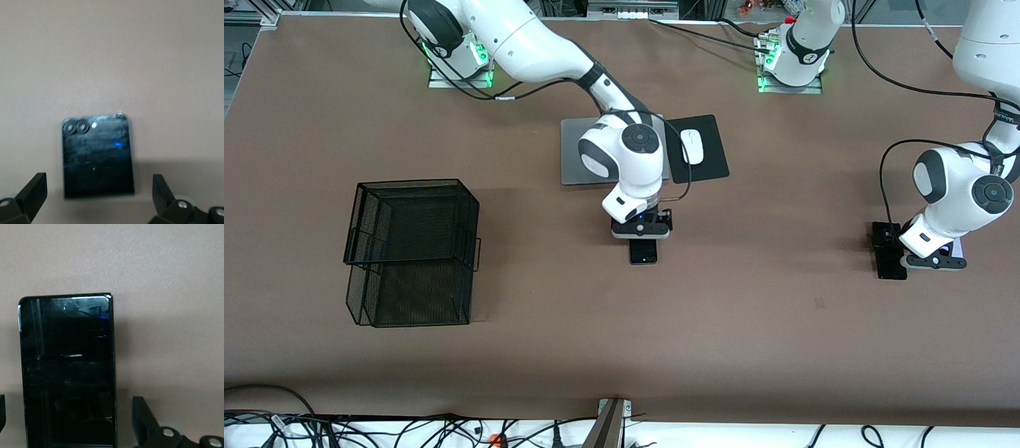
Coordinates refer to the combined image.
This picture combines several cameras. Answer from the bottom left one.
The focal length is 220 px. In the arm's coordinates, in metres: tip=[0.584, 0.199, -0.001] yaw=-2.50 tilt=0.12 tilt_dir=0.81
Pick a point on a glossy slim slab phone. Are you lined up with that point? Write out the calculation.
Glossy slim slab phone: at (66, 369)
Spot straight below the gripper: (69, 400)
Gap right in the image ≈ 0.001 m
Gap up in the image ≈ 0.028 m
Image right, in the arm's axes = (cos(yaw), sin(yaw)) = (cos(-2.50), sin(-2.50)) = (-0.801, -0.598)
Image up, in the arm's axes = (-sin(yaw), cos(yaw)) = (0.598, -0.801)
Move = gap right × image right + gap up × image up = 0.001 × (-0.801, -0.598) + 0.028 × (0.598, -0.801) = (0.016, -0.023) m
New position = tip + move = (0.584, 0.199) + (0.016, -0.023) = (0.600, 0.176) m
Distance to move = √(0.016² + (-0.023)²) = 0.028 m
Lined up (within 0.02 m)? 0.028 ≥ 0.02, so no
